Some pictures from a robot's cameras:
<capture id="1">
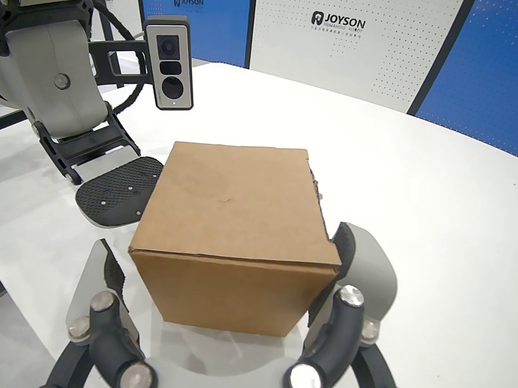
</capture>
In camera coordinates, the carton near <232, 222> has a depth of 9.7 cm.
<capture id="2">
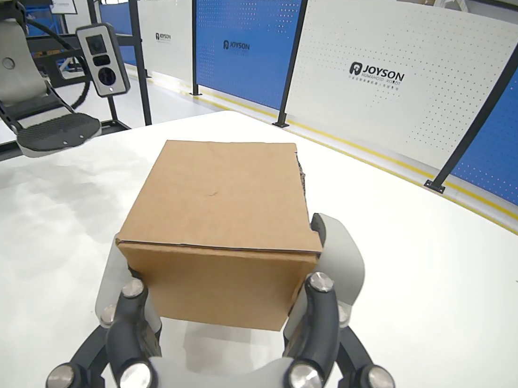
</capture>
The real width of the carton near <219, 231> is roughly 8.0 cm.
